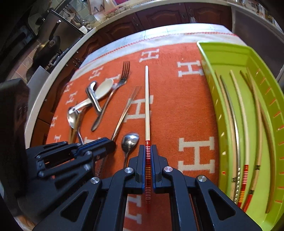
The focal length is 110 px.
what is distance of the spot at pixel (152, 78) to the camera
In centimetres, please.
From the lens, the spot at pixel (152, 78) is about 18.7 cm away.
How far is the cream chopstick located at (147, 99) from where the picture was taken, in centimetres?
The cream chopstick located at (147, 99) has a depth from the camera of 16.6 cm.
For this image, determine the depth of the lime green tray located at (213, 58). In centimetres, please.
The distance between the lens and the lime green tray located at (213, 58) is 14.5 cm.
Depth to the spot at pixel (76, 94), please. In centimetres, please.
The spot at pixel (76, 94) appears at a camera distance of 28.2 cm.
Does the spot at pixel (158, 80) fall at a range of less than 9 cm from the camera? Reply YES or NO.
NO
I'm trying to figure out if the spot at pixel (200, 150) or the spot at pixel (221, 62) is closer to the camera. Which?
Of the spot at pixel (200, 150) and the spot at pixel (221, 62), the one in front from the camera's view is the spot at pixel (200, 150).
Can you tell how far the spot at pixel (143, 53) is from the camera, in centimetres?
From the viewpoint of this photo, the spot at pixel (143, 53) is 23.7 cm away.
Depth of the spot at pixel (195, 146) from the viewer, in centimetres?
The spot at pixel (195, 146) lies at roughly 12.0 cm from the camera.
